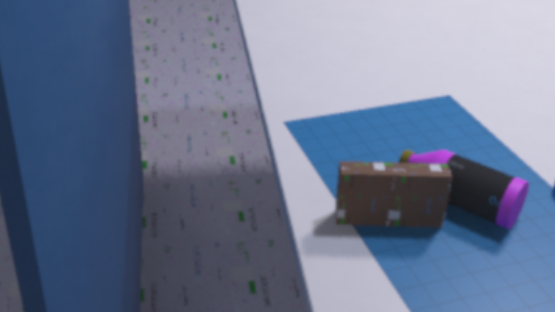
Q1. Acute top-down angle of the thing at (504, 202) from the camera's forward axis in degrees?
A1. 55

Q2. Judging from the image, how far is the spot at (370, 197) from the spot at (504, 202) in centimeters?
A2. 17

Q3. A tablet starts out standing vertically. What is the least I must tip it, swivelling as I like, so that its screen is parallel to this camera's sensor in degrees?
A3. 35

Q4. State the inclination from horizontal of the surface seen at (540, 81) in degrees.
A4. 0

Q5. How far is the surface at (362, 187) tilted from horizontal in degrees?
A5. 90

